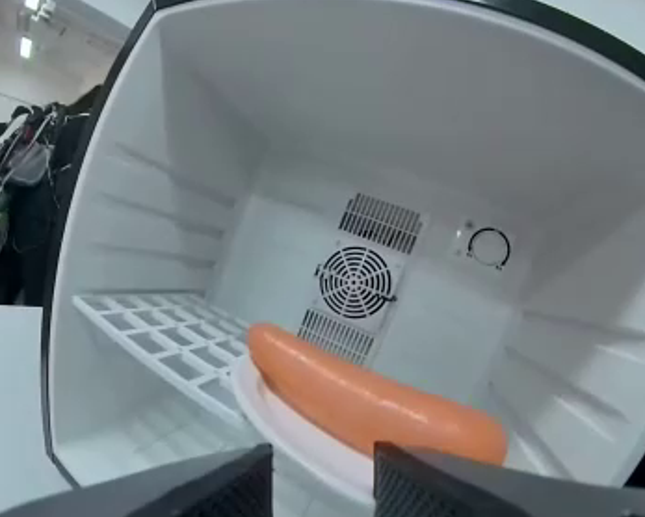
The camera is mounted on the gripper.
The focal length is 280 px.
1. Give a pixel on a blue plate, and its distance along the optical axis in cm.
No blue plate in view
2. Find the plate. Give the pixel, then the depth in cm.
x=289, y=430, 13 centimetres
3. How far is pixel x=170, y=116 from me, looking through this camera? No need to be exact.
22 centimetres
